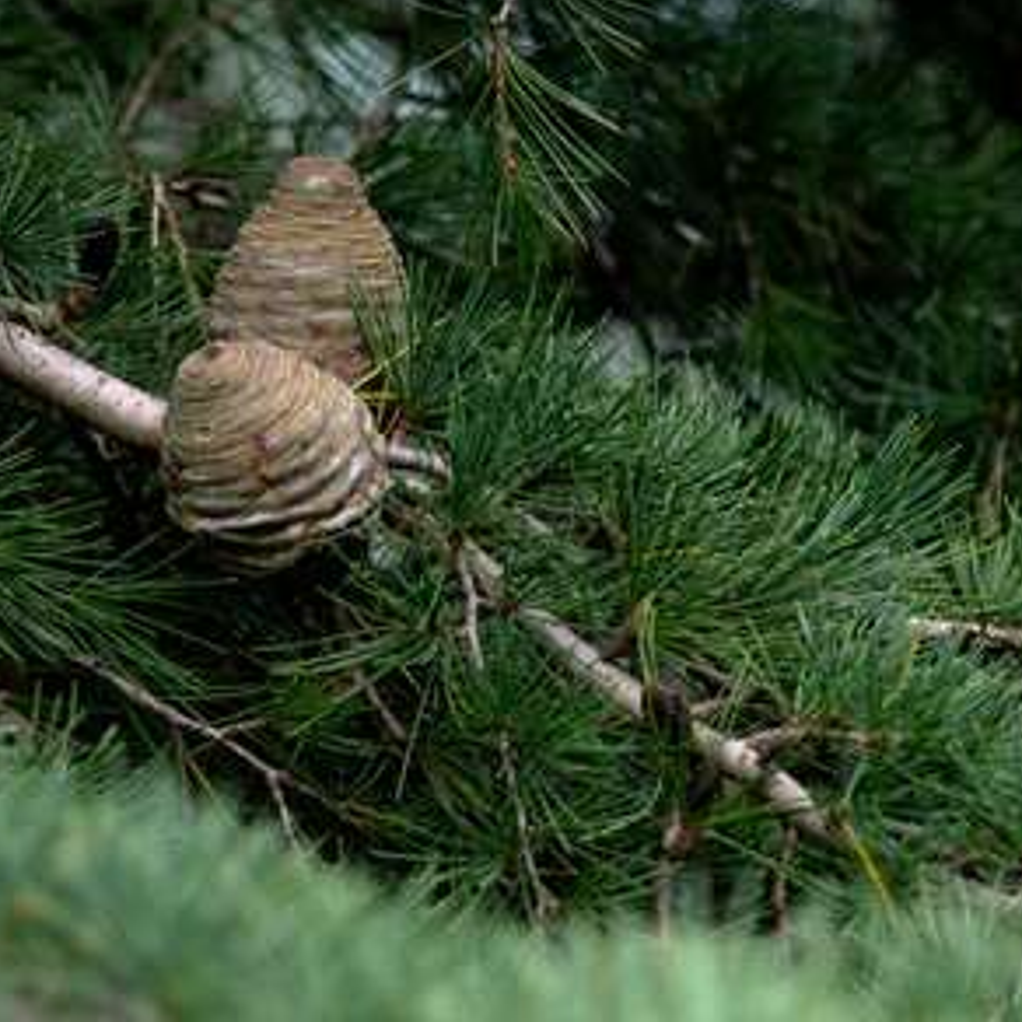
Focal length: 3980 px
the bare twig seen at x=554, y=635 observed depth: 1037 mm
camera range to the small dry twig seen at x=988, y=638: 1074 mm
